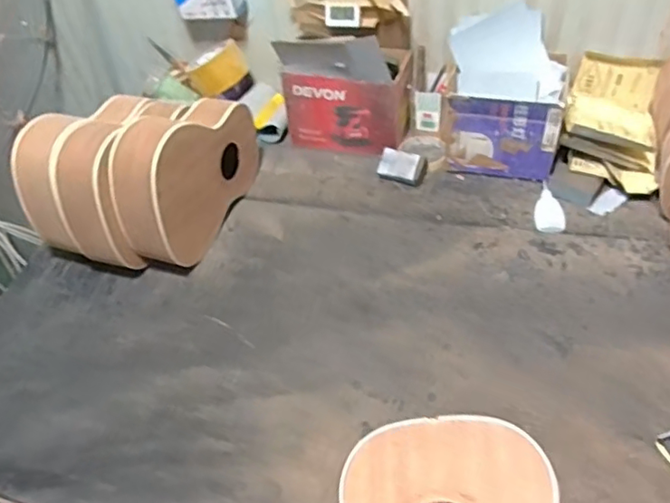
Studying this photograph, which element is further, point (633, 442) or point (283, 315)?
point (283, 315)

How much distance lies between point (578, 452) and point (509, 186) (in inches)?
16.85

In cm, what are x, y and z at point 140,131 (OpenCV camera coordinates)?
(-24.8, -15.3, 74.2)

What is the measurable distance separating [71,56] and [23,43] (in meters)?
0.090

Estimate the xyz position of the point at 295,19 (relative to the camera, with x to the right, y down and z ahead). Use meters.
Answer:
(-0.067, -0.394, 0.981)

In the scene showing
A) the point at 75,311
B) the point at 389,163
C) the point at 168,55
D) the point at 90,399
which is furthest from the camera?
the point at 168,55

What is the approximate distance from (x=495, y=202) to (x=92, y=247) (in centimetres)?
59.2

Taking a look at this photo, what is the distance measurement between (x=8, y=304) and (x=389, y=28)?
2.384 ft

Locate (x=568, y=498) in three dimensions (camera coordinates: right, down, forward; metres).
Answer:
(0.239, 0.253, 0.587)

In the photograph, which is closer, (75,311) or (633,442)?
(633,442)

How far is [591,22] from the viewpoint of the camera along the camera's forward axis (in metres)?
0.848

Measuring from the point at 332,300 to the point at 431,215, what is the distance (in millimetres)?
217

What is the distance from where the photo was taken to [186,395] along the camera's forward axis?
2.340ft

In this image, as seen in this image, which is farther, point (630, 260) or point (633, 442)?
point (630, 260)

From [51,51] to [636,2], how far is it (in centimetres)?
106.7

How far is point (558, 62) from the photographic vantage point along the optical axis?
0.869 metres

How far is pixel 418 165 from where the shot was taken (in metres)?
0.909

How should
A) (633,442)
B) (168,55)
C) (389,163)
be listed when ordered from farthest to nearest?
(168,55)
(389,163)
(633,442)

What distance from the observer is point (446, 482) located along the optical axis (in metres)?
0.403

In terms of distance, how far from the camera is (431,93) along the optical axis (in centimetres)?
94.3

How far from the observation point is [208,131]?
0.814 metres

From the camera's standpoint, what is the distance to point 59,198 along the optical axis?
774 mm

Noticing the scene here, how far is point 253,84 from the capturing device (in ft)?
3.643
